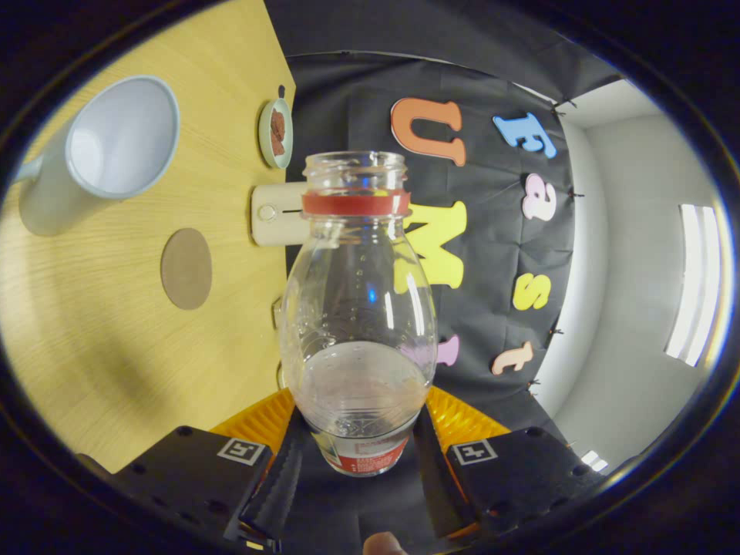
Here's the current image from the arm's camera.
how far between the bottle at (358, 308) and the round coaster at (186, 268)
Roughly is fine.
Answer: approx 27 cm
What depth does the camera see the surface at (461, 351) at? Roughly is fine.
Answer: The depth is 101 cm.
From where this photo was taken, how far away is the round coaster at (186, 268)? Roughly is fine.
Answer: 25 cm, roughly.
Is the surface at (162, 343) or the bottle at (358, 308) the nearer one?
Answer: The bottle at (358, 308) is closer.
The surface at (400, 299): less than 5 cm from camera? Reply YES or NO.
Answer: NO
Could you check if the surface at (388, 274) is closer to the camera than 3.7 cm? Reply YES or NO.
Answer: NO
